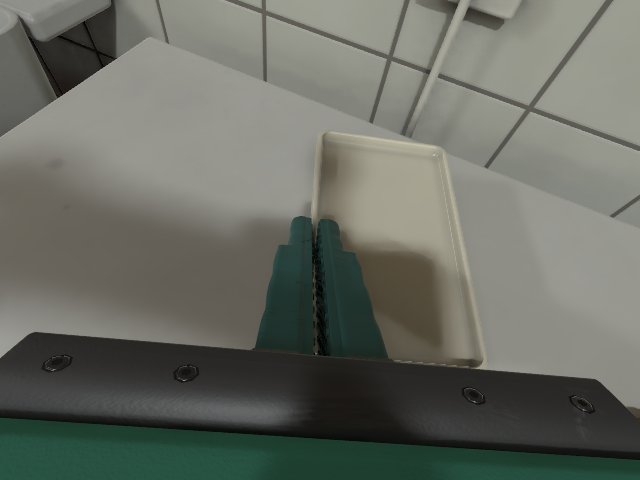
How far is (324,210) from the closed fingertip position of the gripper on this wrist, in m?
0.031

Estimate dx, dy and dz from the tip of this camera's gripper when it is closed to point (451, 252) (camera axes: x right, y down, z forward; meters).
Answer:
(0.090, 0.010, 0.019)

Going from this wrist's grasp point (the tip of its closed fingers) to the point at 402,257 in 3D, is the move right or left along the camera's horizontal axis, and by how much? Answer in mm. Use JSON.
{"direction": "right", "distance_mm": 56}

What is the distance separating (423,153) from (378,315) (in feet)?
0.464

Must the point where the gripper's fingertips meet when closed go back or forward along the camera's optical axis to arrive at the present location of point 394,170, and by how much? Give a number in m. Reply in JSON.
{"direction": "forward", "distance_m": 0.052}

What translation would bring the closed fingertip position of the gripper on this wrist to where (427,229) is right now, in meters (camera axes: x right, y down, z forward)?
(0.076, -0.005, 0.027)

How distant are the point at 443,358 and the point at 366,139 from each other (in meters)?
0.163

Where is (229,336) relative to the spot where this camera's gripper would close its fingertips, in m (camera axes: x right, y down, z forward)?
(-0.057, 0.067, 0.027)

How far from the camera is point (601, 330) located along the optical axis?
0.889 feet

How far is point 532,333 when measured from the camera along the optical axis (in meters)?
0.263

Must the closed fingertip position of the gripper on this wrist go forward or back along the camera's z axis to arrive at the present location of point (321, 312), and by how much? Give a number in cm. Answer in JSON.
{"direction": "back", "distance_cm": 8.0}

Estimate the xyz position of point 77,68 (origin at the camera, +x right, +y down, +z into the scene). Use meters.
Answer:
(-0.417, -0.295, 0.601)

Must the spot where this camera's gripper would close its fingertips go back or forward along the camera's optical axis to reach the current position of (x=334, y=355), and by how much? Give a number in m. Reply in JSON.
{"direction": "back", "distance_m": 0.113}

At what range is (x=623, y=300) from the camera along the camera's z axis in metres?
0.288

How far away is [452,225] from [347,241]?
0.074 m

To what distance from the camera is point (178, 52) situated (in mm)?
393

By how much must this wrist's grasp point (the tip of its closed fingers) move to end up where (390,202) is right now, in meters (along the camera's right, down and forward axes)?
(0.053, -0.024, 0.035)

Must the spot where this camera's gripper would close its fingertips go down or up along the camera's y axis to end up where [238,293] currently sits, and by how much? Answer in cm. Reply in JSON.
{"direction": "down", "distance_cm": 4.0}

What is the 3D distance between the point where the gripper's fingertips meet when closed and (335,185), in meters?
0.054

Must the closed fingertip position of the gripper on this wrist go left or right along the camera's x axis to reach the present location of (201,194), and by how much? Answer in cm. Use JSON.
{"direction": "left", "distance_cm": 9.6}
